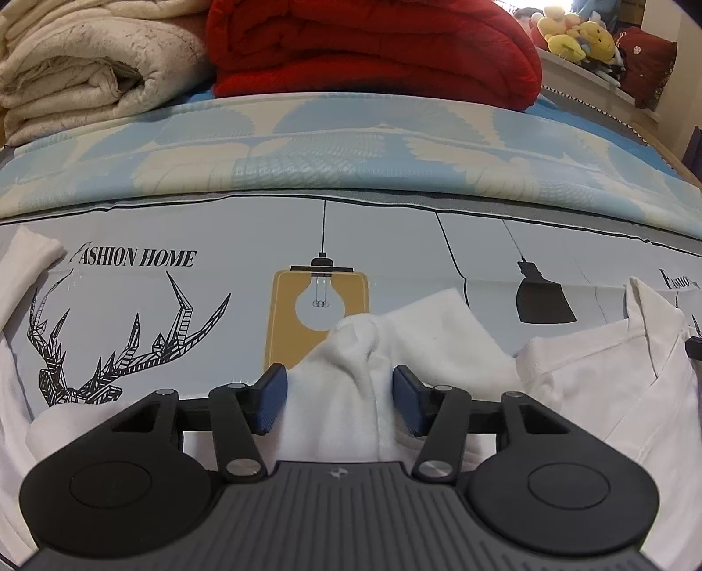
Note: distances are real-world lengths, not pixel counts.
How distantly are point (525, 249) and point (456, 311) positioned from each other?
0.132 meters

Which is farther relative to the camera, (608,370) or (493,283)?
(493,283)

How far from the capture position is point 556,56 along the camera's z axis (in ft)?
2.252

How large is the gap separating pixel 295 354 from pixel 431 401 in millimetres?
96

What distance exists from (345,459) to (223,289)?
132 mm

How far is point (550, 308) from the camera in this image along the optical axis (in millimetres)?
209

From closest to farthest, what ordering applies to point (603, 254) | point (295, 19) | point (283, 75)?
1. point (603, 254)
2. point (295, 19)
3. point (283, 75)

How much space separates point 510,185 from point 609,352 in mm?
200

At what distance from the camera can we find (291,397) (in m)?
0.138

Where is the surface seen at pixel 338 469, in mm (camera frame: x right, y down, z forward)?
(-1, 36, 60)

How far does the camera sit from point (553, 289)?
222mm

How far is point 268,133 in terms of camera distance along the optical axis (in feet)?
1.132

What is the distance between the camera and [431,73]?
420 mm

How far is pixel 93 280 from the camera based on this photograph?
0.652 feet

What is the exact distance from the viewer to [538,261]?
0.242 meters

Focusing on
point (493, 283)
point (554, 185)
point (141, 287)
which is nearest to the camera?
point (141, 287)

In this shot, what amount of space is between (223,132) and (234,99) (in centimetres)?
11.4

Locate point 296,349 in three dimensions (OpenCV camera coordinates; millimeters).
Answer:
(-25, 31, 179)

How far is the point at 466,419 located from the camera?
8.1 centimetres

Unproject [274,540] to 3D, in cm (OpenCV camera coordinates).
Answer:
(-1.1, 4.0, 4.1)

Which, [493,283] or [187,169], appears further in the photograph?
[187,169]

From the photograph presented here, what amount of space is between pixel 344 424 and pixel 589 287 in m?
0.243

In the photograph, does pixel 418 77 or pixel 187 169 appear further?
pixel 418 77
